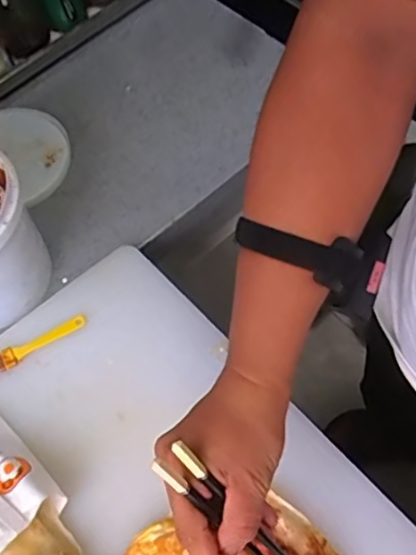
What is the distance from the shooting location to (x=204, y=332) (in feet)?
2.126

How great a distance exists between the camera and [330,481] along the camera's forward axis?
54.8 centimetres

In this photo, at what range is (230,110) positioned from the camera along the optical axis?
0.823 m

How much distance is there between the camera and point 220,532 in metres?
0.416

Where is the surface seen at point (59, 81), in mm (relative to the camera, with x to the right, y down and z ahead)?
(-202, -267, 882)

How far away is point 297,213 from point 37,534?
36.8 cm

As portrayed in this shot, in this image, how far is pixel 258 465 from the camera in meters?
0.417

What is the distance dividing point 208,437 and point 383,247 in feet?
0.651

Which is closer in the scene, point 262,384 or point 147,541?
point 262,384

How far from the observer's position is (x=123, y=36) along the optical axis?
0.918 metres

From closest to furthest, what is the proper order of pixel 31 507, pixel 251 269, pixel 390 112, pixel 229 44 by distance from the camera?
pixel 390 112
pixel 251 269
pixel 31 507
pixel 229 44

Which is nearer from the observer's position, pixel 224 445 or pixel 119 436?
pixel 224 445

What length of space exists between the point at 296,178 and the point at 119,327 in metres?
0.325

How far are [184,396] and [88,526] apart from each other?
150mm

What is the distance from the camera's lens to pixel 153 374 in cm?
63.0

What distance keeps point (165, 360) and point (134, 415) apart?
0.214ft

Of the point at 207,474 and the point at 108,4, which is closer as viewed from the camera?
the point at 207,474

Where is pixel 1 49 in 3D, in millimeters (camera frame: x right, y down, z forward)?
(-284, -314, 899)

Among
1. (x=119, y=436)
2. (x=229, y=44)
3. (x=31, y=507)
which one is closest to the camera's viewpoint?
(x=31, y=507)

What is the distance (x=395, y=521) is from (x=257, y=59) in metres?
0.621

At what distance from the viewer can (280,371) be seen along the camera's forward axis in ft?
1.405

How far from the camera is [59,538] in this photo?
0.548 m

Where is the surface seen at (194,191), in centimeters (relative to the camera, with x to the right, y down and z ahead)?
(-1.4, -10.4, 76.2)
